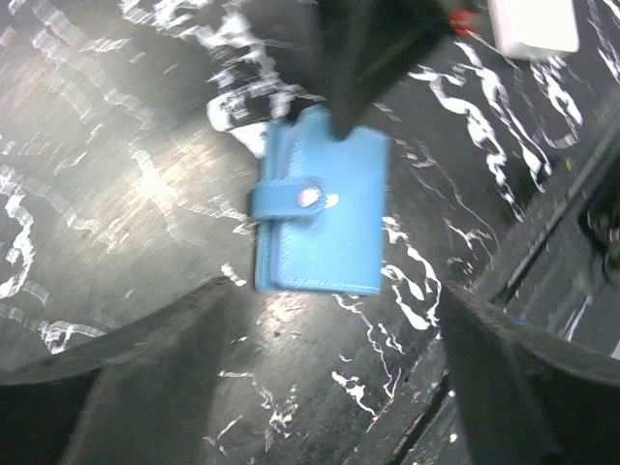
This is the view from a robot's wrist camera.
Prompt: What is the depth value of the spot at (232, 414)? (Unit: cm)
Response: From where the picture was taken, the spot at (232, 414) is about 24 centimeters away.

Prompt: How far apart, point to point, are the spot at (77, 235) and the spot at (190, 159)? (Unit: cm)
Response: The Euclidean distance from the spot at (77, 235) to the spot at (190, 159) measures 7 centimeters.

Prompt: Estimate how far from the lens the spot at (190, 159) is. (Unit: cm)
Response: The picture puts the spot at (190, 159) at a depth of 25 centimeters.

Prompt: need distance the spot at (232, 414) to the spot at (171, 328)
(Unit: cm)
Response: Measured point to point, the spot at (232, 414) and the spot at (171, 328) are 16 centimeters apart.

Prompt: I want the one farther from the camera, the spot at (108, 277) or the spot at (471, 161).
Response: Between the spot at (108, 277) and the spot at (471, 161), the object deeper in the scene is the spot at (471, 161).

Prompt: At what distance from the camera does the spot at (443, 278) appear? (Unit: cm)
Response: The distance between the lens and the spot at (443, 278) is 30 centimeters.

